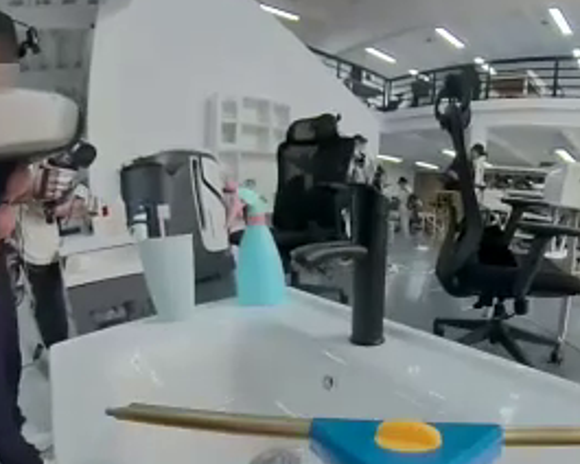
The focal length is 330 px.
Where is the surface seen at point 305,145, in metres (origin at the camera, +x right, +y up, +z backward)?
(0.086, 0.565, -2.306)

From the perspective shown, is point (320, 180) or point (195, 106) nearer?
point (320, 180)

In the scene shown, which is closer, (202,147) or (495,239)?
(495,239)

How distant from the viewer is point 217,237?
3195 millimetres

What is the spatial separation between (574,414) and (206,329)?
0.480m

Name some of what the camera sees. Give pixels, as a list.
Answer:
- blade (226, 421)

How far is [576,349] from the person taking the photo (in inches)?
52.07

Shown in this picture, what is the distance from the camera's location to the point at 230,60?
14.588ft

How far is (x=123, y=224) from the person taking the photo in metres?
2.420

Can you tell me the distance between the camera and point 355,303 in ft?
1.327

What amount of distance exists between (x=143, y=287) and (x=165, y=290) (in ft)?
2.179

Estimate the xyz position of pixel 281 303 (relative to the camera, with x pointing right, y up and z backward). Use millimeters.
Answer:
(-18, -122, -590)

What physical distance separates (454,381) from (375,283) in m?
0.155

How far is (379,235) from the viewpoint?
0.390 metres

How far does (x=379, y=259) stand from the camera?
0.391 metres

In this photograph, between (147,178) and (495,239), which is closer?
(495,239)

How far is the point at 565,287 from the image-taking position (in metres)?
0.944

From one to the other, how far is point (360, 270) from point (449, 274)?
97.1 centimetres
